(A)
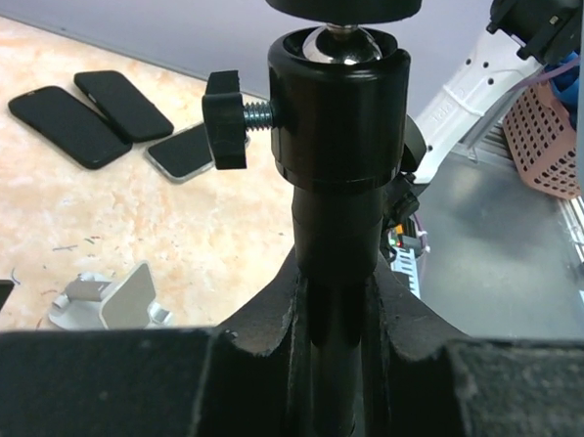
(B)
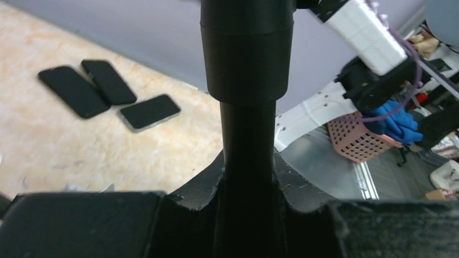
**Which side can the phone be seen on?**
left

